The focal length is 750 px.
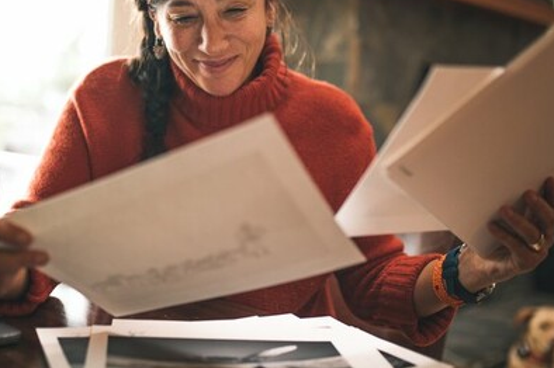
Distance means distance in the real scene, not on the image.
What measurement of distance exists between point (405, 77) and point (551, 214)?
8.72 feet

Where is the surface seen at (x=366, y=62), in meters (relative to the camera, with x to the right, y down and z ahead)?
(0.37, -0.50, 3.06)

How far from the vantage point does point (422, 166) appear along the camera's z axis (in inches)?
23.3

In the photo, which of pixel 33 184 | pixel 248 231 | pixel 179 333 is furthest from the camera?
pixel 33 184

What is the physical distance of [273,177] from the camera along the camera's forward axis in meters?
0.52

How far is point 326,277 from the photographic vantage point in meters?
1.15

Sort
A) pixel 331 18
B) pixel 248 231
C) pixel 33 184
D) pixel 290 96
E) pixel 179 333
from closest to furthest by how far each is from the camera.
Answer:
pixel 248 231 < pixel 179 333 < pixel 33 184 < pixel 290 96 < pixel 331 18

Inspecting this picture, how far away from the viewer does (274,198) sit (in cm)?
53

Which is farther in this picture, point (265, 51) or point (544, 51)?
point (265, 51)

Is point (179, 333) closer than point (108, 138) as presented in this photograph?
Yes

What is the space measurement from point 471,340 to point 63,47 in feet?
5.65

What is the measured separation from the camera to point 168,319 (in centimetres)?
79

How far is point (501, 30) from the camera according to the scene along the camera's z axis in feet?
13.4

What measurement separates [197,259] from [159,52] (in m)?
0.67

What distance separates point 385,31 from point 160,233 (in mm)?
2740

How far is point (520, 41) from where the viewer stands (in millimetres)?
4243

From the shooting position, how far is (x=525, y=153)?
66 centimetres

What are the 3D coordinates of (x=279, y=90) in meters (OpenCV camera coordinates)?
(0.00, -0.15, 1.23)

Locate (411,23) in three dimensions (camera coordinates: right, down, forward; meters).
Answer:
(0.60, -0.72, 3.34)

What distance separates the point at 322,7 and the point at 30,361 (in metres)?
2.63

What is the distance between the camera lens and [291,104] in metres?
1.23

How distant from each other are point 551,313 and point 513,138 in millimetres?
1955

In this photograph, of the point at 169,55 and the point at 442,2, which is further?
the point at 442,2
